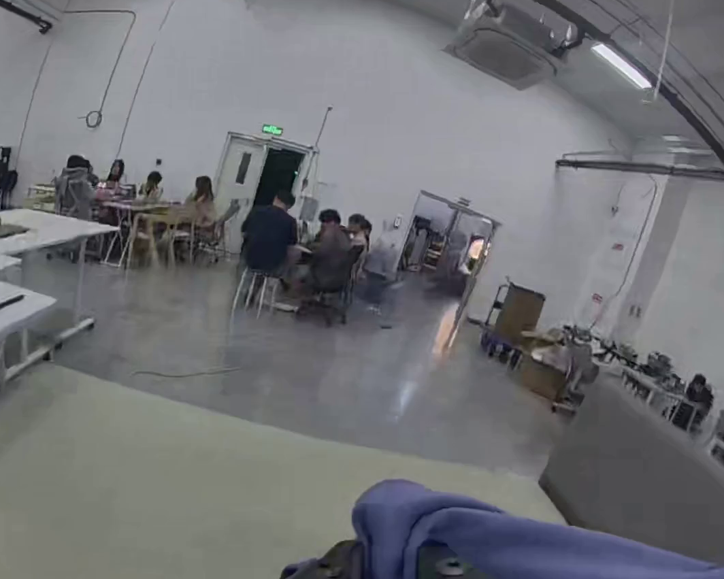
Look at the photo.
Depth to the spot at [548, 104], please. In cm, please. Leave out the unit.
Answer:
665.1
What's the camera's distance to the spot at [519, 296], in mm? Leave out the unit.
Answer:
5426
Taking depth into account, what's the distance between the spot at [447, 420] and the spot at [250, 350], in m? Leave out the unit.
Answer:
1.709
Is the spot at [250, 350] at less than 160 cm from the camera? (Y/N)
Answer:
N
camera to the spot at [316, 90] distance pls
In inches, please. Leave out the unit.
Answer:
245.0
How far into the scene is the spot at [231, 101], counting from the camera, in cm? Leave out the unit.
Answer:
608.3
